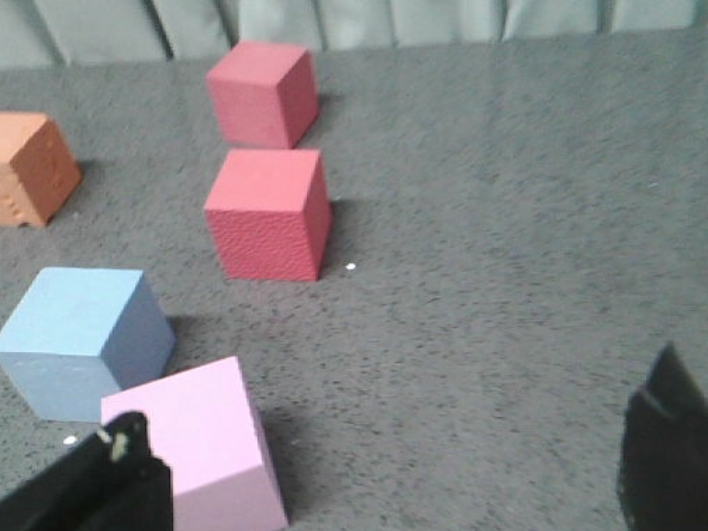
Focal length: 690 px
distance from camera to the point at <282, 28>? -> Around 653 millimetres.
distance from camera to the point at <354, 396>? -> Around 378 millimetres.
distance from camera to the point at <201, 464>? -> Around 290 millimetres.
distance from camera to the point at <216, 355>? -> Around 408 millimetres.
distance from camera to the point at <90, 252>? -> Around 485 millimetres.
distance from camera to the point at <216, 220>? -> Around 417 millimetres.
